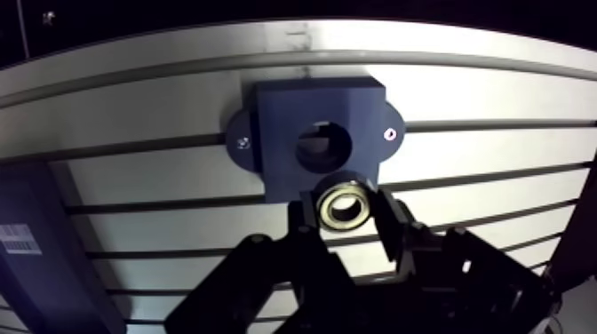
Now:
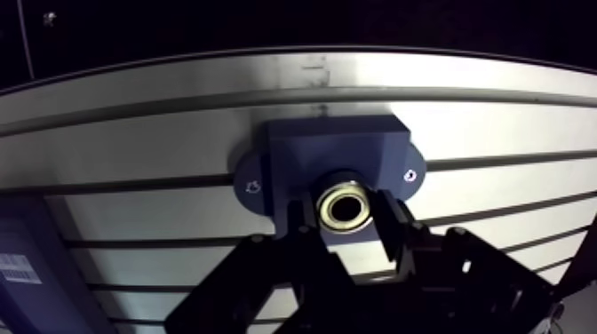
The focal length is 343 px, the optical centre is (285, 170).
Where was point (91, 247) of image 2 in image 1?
[91, 212]
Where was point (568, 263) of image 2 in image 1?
[557, 238]
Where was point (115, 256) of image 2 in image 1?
[113, 221]
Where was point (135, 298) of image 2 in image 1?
[133, 267]
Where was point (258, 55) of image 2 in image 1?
[247, 23]
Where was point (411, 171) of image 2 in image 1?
[391, 130]
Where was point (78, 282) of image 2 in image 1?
[77, 249]
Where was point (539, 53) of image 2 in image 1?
[512, 23]
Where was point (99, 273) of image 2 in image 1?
[98, 240]
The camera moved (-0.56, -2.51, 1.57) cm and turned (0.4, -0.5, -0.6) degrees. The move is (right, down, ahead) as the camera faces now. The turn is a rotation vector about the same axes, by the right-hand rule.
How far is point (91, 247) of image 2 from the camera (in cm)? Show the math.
Match in image 1: (91, 212)
Lens distortion: too large to triangulate
Estimated depth ≈ 22.8 cm
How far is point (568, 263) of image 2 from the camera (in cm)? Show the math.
Match in image 1: (557, 238)
Lens distortion: too large to triangulate
Estimated depth ≈ 30.4 cm
